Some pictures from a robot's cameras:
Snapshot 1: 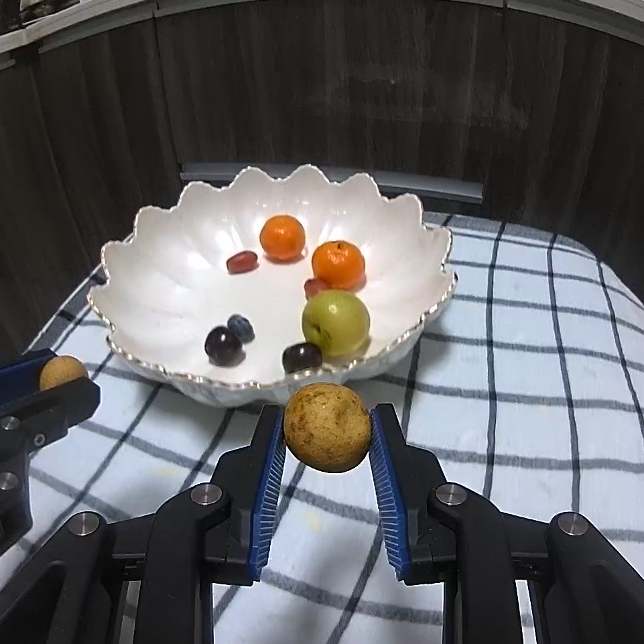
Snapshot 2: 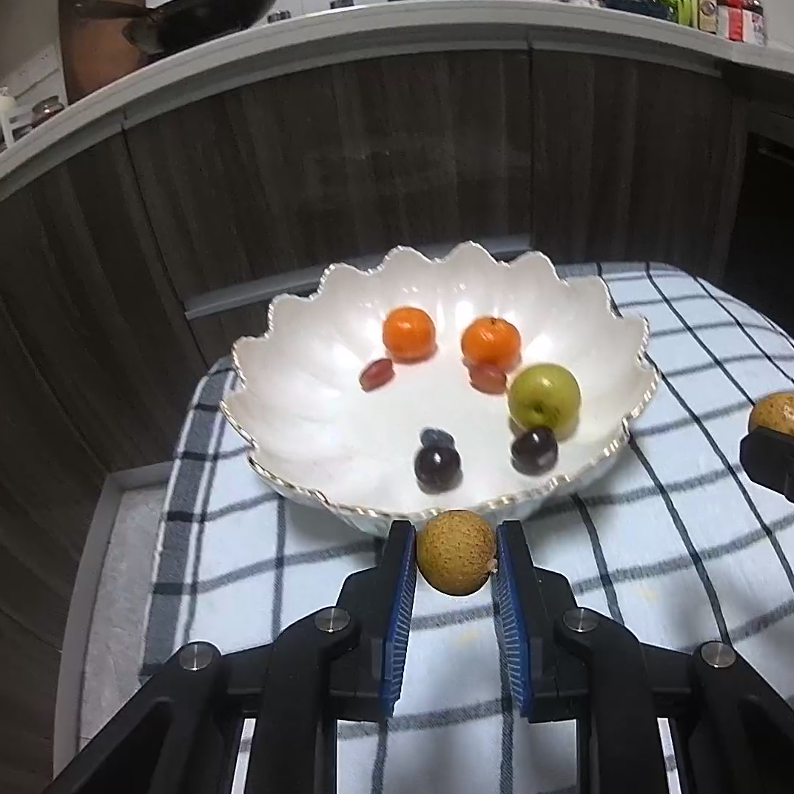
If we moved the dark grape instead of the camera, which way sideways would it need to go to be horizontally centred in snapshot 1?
right
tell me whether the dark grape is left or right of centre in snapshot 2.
right
